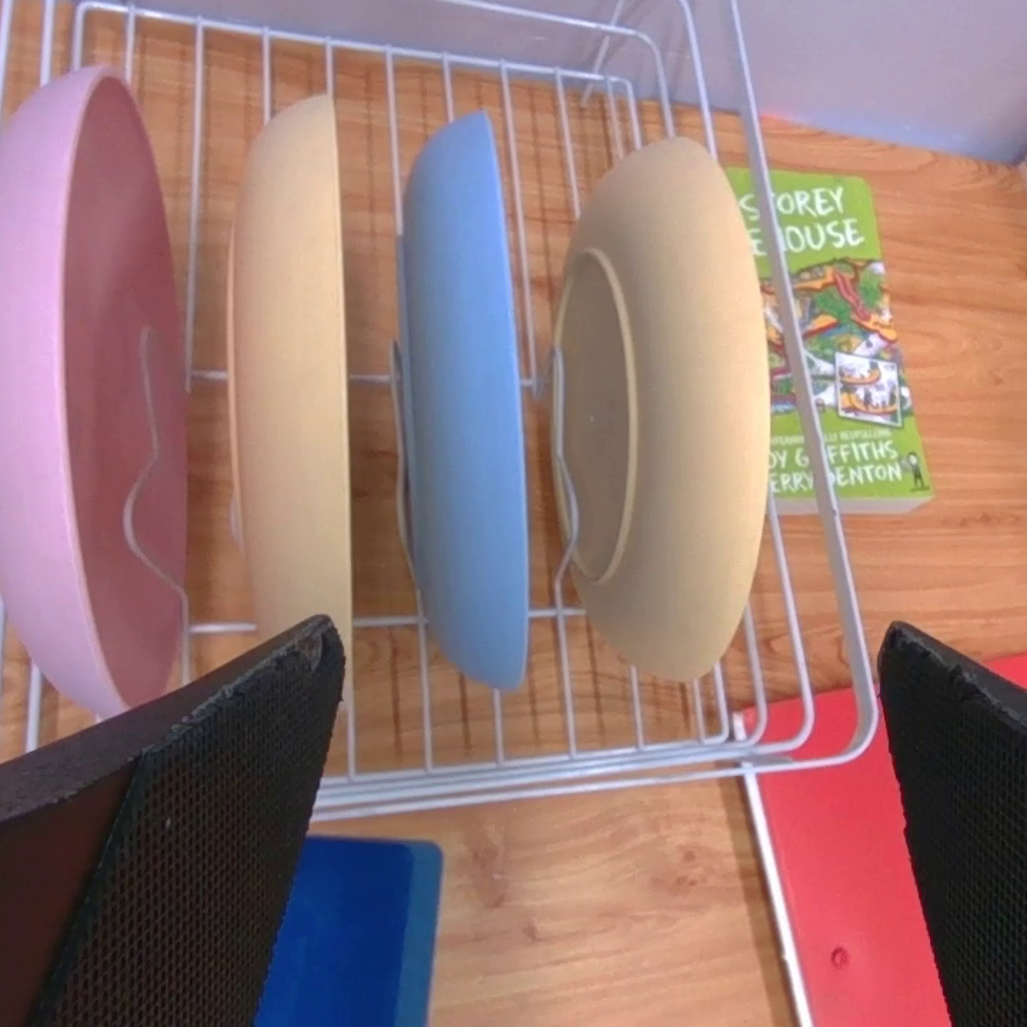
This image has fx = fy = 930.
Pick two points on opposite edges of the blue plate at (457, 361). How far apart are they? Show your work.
Physical size ≈ 17.0 cm
Opposite edges: (438, 132), (478, 679)
Apparent size = √((478 − 438)² + (679 − 132)²) = 548 px
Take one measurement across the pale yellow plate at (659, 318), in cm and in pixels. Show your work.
Physical size ≈ 16.3 cm
Opposite edges: (661, 141), (661, 675)
Apparent size = 675 − 141 = 534 px
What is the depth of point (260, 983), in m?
0.116
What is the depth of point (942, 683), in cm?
11.9
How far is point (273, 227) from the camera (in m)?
0.237
